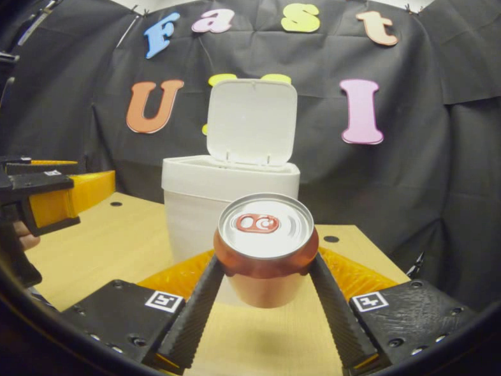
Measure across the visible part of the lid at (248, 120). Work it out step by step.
Real size ≈ 18.8 cm
Edge pixels: (207, 117), (295, 125)
Size in pixels = √((295 - 207)² + (125 - 117)²) = 88 px
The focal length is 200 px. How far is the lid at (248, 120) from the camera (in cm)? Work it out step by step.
Distance = focal length · real size / size in pixels = 200 · 18.8 / 88 = 42.7 cm
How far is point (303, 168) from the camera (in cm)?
75.8
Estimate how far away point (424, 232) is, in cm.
68.2
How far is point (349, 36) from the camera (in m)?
0.724
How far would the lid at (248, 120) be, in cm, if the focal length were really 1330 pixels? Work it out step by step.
Distance = focal length · real size / size in pixels = 1330 · 18.8 / 88 = 284.1 cm
